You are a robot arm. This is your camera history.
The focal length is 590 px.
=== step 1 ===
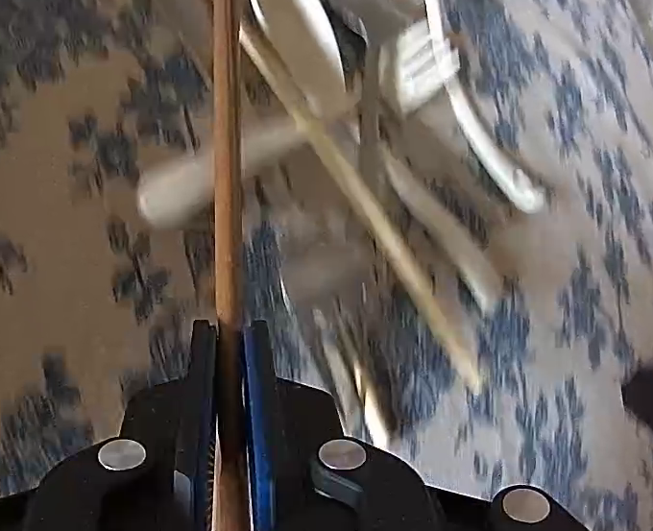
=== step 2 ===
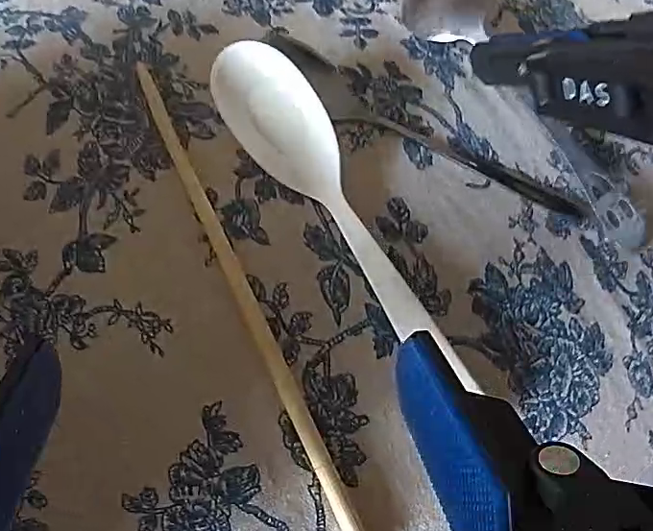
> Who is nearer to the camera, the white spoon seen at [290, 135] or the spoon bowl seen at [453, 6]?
the white spoon
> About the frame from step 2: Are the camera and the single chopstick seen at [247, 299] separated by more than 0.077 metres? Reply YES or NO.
YES
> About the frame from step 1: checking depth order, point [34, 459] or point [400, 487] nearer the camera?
point [400, 487]
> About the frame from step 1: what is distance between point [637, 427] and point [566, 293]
about 0.081 metres
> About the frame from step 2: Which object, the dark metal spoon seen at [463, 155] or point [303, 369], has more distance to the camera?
the dark metal spoon seen at [463, 155]
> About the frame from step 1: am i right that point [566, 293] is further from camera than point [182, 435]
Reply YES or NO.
YES
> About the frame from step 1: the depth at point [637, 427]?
about 0.254 metres
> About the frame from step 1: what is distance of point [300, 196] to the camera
about 0.196 metres
